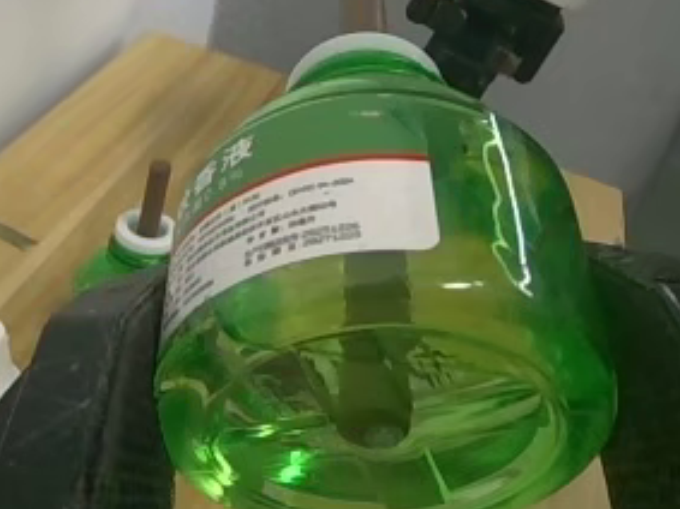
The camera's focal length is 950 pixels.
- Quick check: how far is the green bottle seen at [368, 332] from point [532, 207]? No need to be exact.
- ~0.02 m
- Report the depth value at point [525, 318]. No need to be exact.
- ~0.08 m
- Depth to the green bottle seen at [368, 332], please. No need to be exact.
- ~0.08 m
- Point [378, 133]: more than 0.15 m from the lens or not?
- no
